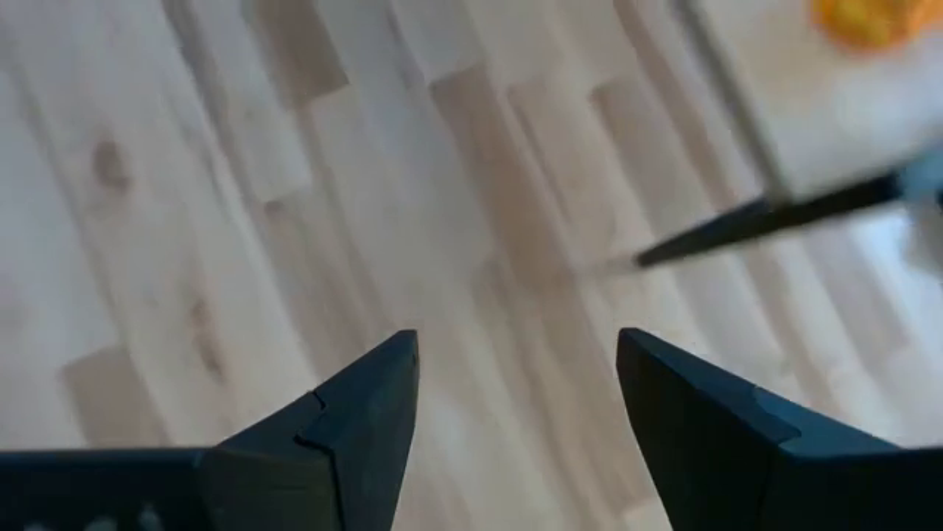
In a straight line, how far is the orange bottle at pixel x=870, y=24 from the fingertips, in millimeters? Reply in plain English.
Measured at the fingertips, my distance to the orange bottle at pixel x=870, y=24 is 156 millimeters.
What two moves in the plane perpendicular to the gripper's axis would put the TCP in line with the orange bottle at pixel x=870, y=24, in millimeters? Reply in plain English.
To line the gripper up with the orange bottle at pixel x=870, y=24 in its own frame, it should move 114 millimeters right and 75 millimeters up.
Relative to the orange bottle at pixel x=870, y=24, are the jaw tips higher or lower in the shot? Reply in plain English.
In the shot, the jaw tips appear lower than the orange bottle at pixel x=870, y=24.
